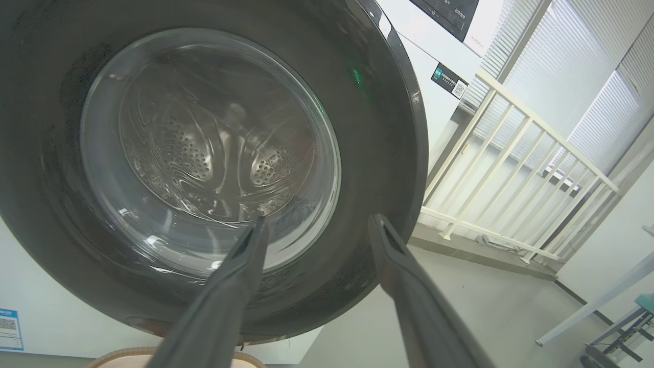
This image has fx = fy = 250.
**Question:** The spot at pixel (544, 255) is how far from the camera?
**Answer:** ~6.5 ft.

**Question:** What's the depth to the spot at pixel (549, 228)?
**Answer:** ~6.1 ft.

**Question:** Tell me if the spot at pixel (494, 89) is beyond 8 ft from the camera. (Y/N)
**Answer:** N.

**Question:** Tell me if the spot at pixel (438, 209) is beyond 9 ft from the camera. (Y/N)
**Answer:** N.

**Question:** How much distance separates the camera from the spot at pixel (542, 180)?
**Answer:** ~5.4 ft.

